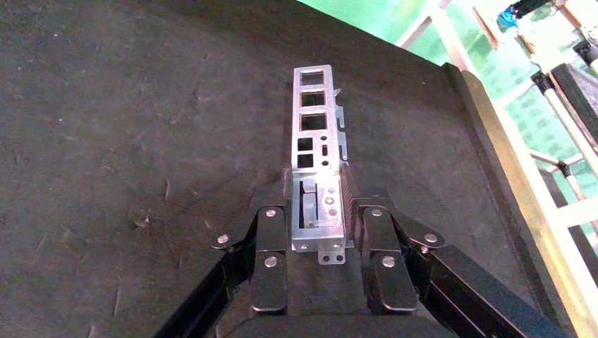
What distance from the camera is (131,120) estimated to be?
0.161 m

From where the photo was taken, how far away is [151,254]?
13.9 centimetres

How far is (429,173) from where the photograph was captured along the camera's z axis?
0.263 m

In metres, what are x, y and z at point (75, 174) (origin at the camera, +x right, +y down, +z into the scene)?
(-0.102, 0.001, 0.139)

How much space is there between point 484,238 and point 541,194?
0.280m

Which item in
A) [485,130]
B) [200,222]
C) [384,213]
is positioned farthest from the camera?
[485,130]

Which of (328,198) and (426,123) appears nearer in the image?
(328,198)

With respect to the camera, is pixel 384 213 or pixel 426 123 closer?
pixel 384 213

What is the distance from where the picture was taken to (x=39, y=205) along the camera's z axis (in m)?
0.128

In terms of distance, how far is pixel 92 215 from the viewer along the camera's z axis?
13.5cm

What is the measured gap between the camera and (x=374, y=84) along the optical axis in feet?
0.927

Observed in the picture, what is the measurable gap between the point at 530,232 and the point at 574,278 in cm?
5.4

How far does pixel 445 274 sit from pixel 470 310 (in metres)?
0.012

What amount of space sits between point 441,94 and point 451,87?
33 mm

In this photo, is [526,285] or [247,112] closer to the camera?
[247,112]

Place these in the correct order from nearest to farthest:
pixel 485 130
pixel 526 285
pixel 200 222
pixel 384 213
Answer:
pixel 384 213
pixel 200 222
pixel 526 285
pixel 485 130

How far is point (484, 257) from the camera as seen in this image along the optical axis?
0.248 meters

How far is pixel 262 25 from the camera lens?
9.57 inches

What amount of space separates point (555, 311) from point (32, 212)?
0.355 metres

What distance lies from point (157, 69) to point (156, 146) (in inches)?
2.06

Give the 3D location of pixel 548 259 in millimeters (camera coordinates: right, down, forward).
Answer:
(232, 81, 282)

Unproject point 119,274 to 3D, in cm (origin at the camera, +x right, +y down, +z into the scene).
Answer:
(-7.7, 4.4, 13.0)

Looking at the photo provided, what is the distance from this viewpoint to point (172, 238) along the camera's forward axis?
0.478 feet
